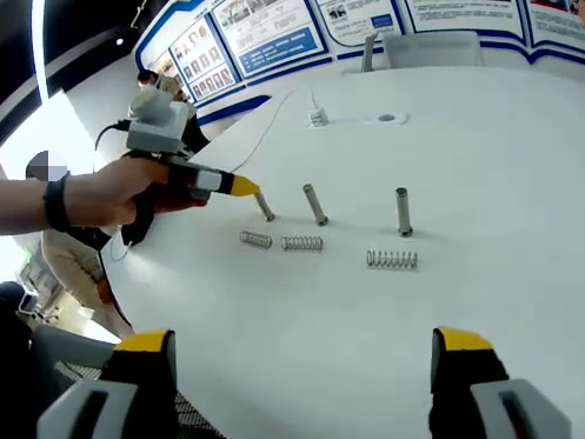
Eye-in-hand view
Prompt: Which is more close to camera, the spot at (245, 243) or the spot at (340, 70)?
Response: The spot at (245, 243).

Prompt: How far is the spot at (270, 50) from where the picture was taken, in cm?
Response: Approx. 218.6 centimetres.

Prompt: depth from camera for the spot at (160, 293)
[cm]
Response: Approx. 33.8 centimetres.

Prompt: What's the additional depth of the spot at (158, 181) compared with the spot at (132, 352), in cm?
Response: Approx. 16.3 centimetres.

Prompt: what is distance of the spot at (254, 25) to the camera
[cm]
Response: Approx. 201.1 centimetres.

